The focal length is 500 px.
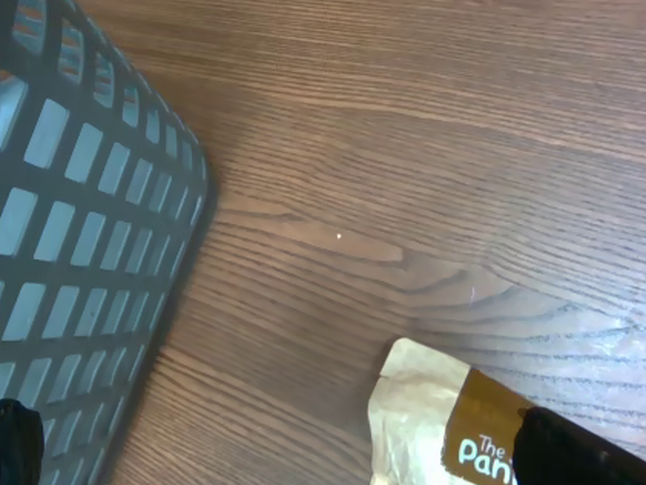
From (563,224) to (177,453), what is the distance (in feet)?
0.969

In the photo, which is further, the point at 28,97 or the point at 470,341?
the point at 470,341

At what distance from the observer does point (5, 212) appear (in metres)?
0.171

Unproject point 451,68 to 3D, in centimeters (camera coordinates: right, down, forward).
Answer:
(8.4, -11.5, 34.3)

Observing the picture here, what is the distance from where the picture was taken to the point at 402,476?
0.906 feet

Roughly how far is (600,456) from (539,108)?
0.289m

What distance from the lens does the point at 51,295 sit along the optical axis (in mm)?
209

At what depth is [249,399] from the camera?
337mm

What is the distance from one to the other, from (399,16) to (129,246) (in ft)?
0.806

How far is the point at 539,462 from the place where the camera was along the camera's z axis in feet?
0.296

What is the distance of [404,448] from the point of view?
273mm

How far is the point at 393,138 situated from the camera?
1.127 feet

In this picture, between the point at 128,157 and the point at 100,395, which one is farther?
the point at 100,395

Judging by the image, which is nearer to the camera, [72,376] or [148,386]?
[72,376]

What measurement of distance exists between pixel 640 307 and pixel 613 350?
28 mm

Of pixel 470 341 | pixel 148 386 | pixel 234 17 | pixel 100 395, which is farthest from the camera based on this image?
pixel 234 17

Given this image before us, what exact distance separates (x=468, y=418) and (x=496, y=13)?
0.257 m

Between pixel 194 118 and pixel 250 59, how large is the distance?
63 mm

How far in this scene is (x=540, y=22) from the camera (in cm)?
33.4

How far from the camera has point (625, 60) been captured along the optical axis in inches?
12.51

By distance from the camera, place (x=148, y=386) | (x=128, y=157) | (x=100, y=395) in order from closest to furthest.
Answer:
(x=128, y=157)
(x=100, y=395)
(x=148, y=386)

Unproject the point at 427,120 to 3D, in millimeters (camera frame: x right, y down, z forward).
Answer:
(68, -81, 340)

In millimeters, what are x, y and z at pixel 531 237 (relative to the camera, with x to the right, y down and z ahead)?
(124, -3, 312)
